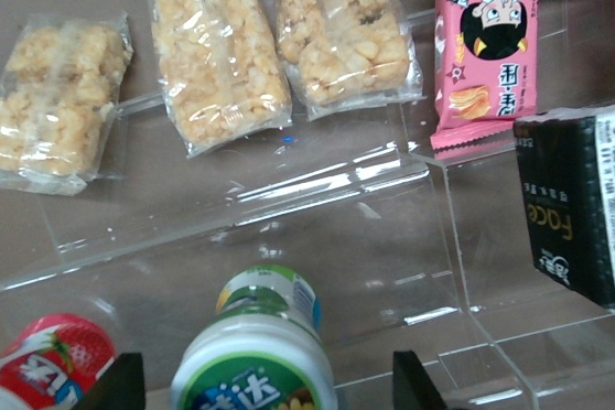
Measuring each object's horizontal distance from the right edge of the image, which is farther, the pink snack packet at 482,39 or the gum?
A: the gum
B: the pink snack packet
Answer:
A
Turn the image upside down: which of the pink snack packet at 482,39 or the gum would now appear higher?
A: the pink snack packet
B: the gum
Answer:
B
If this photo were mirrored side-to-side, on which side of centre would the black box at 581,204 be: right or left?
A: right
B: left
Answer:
B
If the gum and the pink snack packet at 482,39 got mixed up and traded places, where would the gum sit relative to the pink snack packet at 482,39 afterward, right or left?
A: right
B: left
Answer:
A
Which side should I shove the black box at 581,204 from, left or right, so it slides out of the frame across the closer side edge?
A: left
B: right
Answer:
A
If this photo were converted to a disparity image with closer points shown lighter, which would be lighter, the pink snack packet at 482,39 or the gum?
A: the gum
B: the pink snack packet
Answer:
A
